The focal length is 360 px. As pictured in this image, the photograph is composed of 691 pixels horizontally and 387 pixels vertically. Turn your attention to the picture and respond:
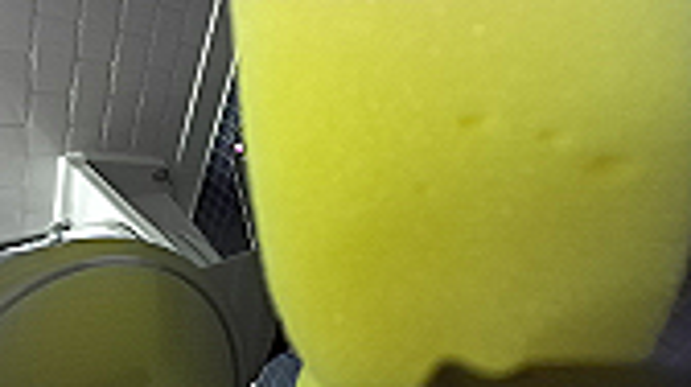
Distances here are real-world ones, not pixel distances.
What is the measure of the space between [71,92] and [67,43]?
0.106m

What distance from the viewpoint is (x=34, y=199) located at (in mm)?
834

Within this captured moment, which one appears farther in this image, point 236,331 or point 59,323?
point 236,331

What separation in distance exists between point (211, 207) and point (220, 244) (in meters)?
0.134

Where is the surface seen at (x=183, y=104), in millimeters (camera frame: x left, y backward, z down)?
(441, -1035, -265)

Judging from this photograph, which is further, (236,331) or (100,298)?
(236,331)

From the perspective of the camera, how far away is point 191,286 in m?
0.175

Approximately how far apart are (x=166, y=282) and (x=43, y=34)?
80.0cm

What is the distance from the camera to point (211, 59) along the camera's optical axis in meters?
1.041

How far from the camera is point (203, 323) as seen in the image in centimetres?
17.3

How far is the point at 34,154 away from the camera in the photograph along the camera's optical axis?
78.5 centimetres

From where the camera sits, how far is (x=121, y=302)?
0.143 meters

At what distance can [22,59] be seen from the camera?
684 millimetres

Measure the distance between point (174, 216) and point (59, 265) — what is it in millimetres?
968

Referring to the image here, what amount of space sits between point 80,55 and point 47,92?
0.103 metres

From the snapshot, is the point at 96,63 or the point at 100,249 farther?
the point at 96,63

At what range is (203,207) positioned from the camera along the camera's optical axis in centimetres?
128.6

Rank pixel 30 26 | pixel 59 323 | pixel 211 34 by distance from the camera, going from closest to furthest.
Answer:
pixel 59 323 → pixel 30 26 → pixel 211 34

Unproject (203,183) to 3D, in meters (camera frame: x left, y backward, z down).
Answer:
(0.468, -1.273, -0.048)

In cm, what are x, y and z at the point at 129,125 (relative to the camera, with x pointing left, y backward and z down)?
(53.6, -93.1, -18.5)

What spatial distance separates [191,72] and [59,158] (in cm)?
39.3

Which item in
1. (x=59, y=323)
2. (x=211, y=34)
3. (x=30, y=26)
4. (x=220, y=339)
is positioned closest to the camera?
(x=59, y=323)

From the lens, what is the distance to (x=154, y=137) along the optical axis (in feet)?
3.323
